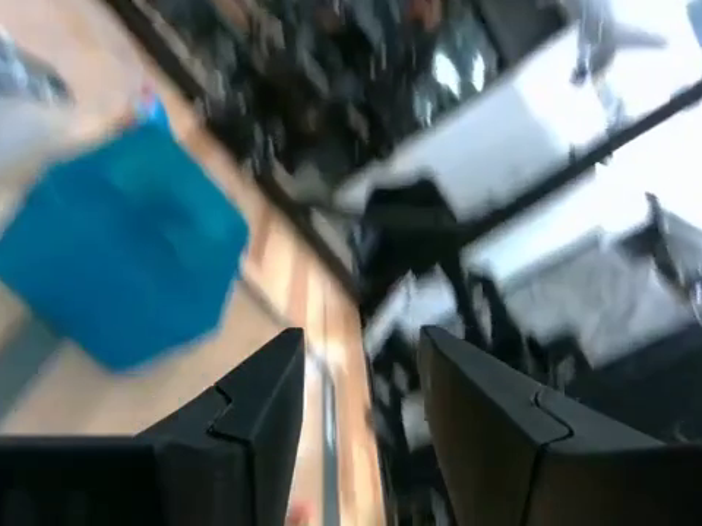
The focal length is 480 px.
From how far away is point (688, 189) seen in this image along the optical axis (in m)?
2.36

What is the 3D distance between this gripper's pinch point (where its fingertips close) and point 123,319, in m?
0.20

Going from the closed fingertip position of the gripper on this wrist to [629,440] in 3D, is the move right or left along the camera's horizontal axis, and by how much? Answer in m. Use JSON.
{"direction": "right", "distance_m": 0.031}

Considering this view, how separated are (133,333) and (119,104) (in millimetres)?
324

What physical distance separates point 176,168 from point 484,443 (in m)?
0.38

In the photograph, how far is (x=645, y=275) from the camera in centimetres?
275.7

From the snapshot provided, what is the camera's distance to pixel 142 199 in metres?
0.40

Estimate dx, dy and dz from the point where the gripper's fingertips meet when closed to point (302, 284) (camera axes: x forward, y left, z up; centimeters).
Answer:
(55.7, 7.3, -1.0)

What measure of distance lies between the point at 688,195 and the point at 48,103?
2.73 metres

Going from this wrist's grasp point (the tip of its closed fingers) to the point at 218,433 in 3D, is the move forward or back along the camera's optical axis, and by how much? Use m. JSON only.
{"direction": "back", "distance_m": 0.051}

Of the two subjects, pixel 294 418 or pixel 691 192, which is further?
pixel 691 192

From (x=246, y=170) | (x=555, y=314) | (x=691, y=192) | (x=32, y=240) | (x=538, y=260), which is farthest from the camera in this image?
(x=538, y=260)

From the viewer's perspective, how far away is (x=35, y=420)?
219 millimetres

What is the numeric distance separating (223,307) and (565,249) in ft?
11.18

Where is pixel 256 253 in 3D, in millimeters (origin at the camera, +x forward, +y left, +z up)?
(584, 118, 12)

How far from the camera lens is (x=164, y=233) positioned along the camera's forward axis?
1.379ft

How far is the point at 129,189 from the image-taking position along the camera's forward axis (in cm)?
39.6

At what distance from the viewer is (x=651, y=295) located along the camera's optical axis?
2.63m

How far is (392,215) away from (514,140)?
8.425 ft

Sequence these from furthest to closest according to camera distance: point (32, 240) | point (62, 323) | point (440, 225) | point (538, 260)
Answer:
point (538, 260), point (440, 225), point (62, 323), point (32, 240)

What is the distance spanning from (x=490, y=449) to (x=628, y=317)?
289.4cm

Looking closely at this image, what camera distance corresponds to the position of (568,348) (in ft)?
3.12

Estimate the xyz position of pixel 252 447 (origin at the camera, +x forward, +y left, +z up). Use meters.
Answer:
(0.058, 0.012, -0.023)

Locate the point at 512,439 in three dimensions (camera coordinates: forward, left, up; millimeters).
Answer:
(65, -22, -24)

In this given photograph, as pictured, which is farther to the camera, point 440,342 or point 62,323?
point 62,323

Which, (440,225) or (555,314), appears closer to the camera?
(440,225)

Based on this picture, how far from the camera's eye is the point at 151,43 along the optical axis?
2.168ft
